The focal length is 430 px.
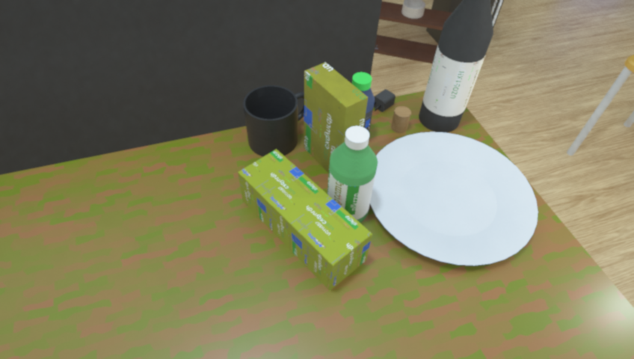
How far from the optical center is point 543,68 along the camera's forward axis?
2214 millimetres

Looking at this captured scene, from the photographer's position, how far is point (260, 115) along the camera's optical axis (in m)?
0.759

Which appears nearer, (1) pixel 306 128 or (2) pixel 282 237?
(2) pixel 282 237

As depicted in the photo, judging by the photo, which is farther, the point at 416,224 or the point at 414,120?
the point at 414,120

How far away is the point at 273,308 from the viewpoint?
1.833 ft

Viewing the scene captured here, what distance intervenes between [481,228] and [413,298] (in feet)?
0.533

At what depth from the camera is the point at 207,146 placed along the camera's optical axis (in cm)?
74.3

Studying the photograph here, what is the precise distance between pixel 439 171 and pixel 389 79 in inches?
58.58

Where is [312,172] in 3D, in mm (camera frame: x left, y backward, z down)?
(7, -712, -12)

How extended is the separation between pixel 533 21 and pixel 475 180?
7.455 feet

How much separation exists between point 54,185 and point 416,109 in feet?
2.101

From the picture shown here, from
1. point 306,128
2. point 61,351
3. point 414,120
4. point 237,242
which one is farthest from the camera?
point 414,120

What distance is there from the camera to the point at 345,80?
0.612 metres

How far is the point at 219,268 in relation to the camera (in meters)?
0.593

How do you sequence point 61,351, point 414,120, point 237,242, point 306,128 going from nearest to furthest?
point 61,351, point 237,242, point 306,128, point 414,120

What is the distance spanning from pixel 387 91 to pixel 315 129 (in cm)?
21.0

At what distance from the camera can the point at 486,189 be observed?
2.275 feet

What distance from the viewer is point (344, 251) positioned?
1.757 feet

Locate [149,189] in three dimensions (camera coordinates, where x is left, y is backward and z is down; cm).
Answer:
(26.5, -67.9, 1.6)

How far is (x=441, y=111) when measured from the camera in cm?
74.7

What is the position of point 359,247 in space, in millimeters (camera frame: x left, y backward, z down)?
(-54, -550, 87)

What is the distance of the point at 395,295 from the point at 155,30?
78.2cm

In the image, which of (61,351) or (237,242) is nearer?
(61,351)
